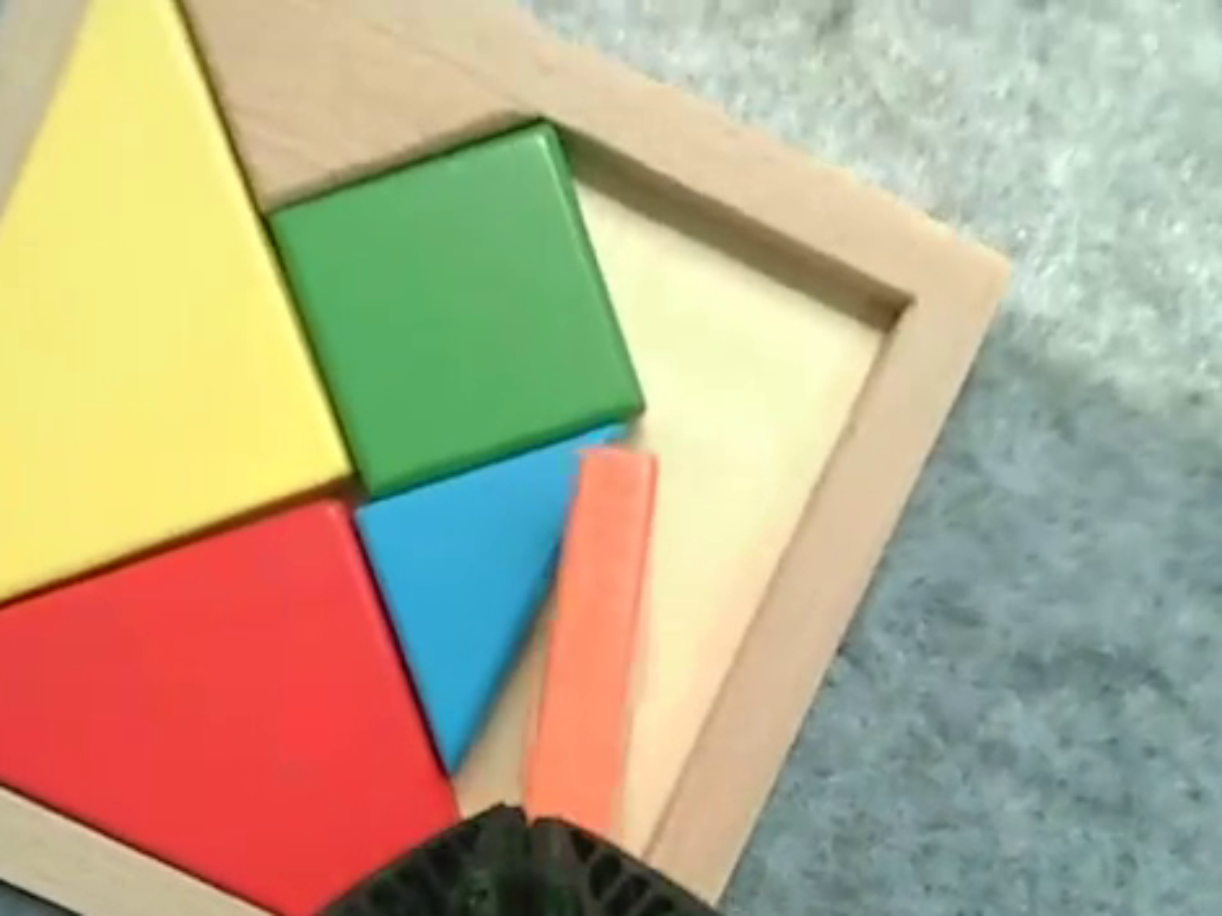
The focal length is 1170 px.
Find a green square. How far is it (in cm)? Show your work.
Location: (442, 276)
Edge pixels: (409, 167), (504, 456)
Apparent size = √((504 − 409)² + (456 − 167)²) = 304 px
True size ≈ 3.5 cm
Distance = focal length × true size / apparent size = 1170 × 3.5 / 304 = 13.5 cm
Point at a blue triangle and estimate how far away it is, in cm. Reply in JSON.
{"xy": [460, 548], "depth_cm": 14.0}
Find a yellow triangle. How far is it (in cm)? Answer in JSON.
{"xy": [125, 398], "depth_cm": 13.8}
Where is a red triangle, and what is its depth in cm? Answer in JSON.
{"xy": [201, 699], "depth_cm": 14.1}
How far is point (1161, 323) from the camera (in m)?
0.151
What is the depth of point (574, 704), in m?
0.139
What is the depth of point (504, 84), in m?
0.138
